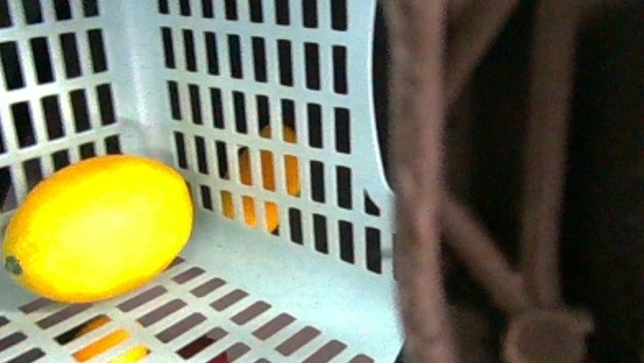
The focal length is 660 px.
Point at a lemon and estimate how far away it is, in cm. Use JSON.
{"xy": [101, 229], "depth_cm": 28.5}
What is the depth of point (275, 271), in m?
0.318
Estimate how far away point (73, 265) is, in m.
0.281
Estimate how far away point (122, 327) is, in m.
0.289
